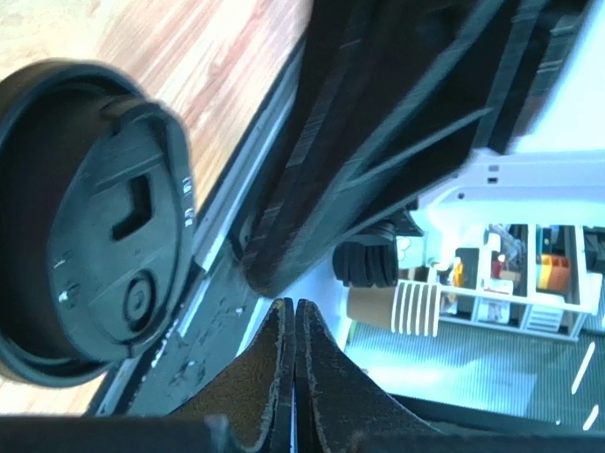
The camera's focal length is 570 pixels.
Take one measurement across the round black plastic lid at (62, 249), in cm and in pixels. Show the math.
True span ~ 8.1 cm
Opposite edges: (49, 386), (82, 64)
Apparent span = sqrt((82 - 49)**2 + (386 - 64)**2) = 324 px
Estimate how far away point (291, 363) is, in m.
0.100
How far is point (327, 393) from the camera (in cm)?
8.5
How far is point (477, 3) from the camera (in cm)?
11.4
